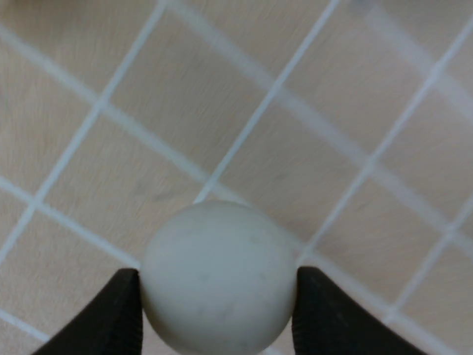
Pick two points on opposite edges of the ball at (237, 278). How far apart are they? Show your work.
Physical span ≈ 3.9 cm
Opposite edges: (140, 278), (295, 278)
Apparent span = 295 − 140 = 155 px
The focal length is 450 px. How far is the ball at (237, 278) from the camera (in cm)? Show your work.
Depth = focal length × physical span ÷ apparent span = 450 × 3.9 ÷ 155 = 11.3 cm
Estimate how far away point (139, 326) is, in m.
0.114
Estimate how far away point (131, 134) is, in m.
0.148
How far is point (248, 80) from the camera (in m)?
0.150
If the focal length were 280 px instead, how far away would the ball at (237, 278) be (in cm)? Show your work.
Depth = focal length × physical span ÷ apparent span = 280 × 3.9 ÷ 155 = 7.0 cm
